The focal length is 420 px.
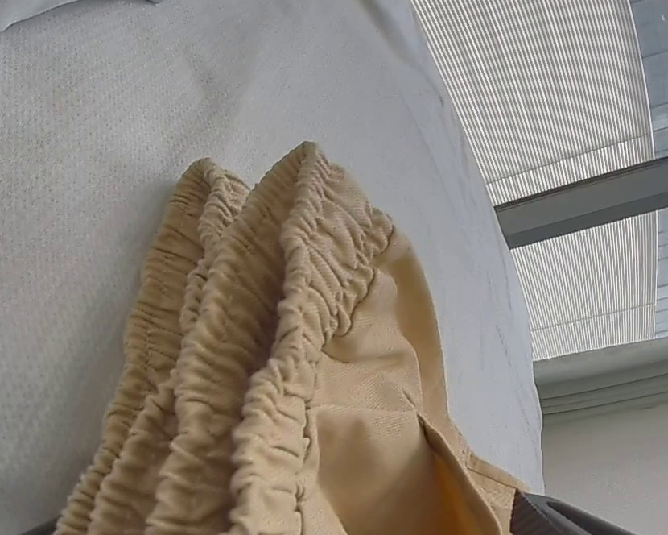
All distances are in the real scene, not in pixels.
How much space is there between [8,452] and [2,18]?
9.6 centimetres

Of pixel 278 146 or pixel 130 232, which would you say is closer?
pixel 130 232

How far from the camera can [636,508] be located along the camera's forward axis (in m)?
1.394

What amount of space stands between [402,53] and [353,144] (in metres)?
0.321

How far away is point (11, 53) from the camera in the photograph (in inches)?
3.16

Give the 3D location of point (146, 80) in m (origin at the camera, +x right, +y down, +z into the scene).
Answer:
(-0.060, -0.061, 0.122)

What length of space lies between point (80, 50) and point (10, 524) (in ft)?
0.396

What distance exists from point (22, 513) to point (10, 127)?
0.084m

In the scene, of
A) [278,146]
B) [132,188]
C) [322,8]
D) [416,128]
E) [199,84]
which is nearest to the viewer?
[132,188]

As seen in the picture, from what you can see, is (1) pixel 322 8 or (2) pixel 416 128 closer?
(1) pixel 322 8

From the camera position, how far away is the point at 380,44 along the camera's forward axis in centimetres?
42.4

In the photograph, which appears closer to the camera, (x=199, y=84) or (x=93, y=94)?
(x=93, y=94)

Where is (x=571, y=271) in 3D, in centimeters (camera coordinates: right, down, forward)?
(96.0, 0.7, 156.6)

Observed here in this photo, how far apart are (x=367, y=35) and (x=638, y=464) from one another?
2039 mm

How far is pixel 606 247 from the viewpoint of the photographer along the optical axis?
57.58 inches

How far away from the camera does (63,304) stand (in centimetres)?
8.2

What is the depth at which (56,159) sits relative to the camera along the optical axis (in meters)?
0.088

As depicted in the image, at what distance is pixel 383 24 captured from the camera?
448 mm

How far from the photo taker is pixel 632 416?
1.630 metres

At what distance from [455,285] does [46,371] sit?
15.60 inches

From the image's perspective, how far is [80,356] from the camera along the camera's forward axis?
8.3 centimetres

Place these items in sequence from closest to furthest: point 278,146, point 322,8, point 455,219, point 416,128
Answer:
point 278,146 → point 322,8 → point 416,128 → point 455,219

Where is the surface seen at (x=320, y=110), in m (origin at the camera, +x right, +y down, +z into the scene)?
(-0.007, -0.091, 0.234)
